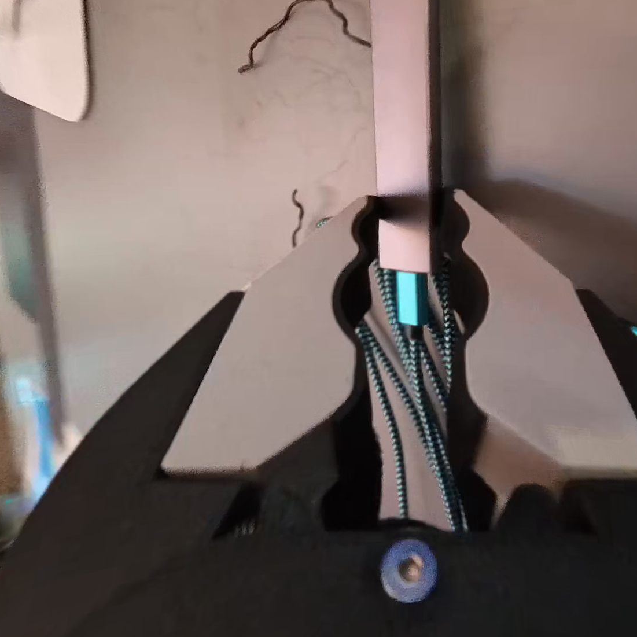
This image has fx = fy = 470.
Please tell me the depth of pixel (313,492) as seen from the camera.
In camera coordinates, pixel (313,492) has a depth of 7.5 centimeters.
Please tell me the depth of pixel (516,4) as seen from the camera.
In camera coordinates, pixel (516,4) has a depth of 11.1 centimeters.
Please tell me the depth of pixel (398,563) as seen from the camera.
In camera coordinates, pixel (398,563) has a depth of 5.5 centimeters.
